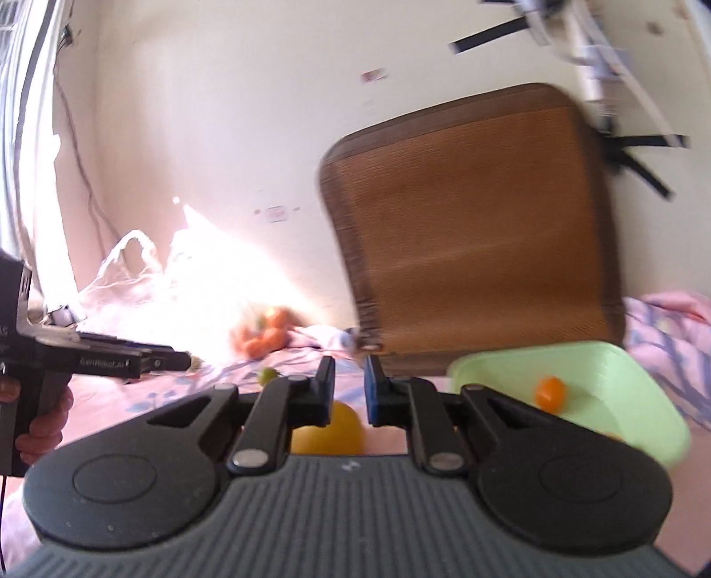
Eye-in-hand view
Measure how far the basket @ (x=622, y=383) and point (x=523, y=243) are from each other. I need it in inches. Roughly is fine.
8 inches

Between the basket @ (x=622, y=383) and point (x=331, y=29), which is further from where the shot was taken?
Point (x=331, y=29)

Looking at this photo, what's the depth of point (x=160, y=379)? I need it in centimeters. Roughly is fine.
46 centimeters

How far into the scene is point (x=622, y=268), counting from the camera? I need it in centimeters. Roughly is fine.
32 centimeters

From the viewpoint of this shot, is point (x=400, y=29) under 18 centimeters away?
No

